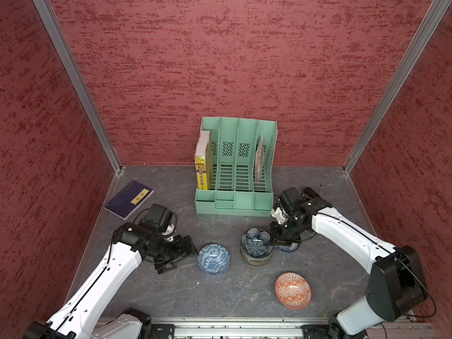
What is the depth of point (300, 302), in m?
0.81
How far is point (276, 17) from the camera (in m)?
0.76
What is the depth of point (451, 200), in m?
0.71
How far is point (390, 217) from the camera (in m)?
0.97
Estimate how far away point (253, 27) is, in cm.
78.1
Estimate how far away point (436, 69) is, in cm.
76.0
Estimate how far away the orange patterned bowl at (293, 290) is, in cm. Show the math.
Real size ≈ 11.2 cm
Endpoints: (281, 302), (305, 279)
Size in pixels = sqrt((305 - 281)^2 + (302 - 279)^2) = 33 px
Focal length ≈ 240 px
Depth = focal length * real size / size in pixels = 240 * 11.2 / 33 = 81.5 cm
